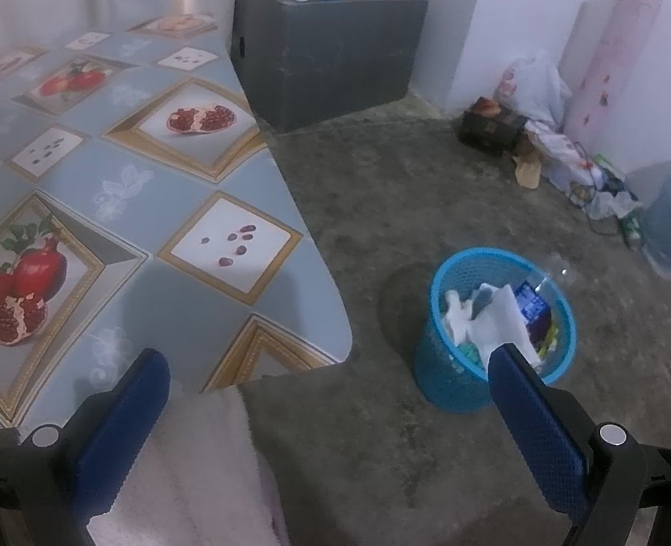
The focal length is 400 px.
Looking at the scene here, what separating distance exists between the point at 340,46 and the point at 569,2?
97.6 centimetres

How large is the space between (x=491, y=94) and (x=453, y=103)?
0.174 m

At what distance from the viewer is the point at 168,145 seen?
25.5cm

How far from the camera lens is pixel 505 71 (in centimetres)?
121.4

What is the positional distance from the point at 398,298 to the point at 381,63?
0.789m

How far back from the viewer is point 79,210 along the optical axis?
0.208 m

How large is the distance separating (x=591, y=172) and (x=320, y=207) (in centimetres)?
89.4

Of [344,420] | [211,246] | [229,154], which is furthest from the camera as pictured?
[344,420]

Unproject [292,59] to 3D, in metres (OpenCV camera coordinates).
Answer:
(-0.110, -0.548, 0.909)

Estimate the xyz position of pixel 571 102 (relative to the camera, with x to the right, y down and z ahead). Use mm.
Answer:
(884, -613, 1175)

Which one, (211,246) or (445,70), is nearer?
(211,246)

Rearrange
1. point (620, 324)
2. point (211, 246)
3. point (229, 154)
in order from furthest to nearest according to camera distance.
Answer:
point (620, 324) → point (229, 154) → point (211, 246)

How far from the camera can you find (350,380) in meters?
0.646

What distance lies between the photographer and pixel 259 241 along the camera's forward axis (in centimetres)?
20.7

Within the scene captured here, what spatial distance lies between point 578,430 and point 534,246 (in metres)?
0.977

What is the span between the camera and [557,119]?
122.6 centimetres

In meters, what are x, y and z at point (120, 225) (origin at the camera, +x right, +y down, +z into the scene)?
(-0.125, -0.026, 0.203)

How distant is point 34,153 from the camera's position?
9.25 inches

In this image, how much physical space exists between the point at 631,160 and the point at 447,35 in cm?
81.7

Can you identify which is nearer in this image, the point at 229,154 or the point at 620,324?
the point at 229,154

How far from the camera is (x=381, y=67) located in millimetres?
1130

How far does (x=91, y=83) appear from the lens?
0.307 metres

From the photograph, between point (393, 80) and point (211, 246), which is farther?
point (393, 80)
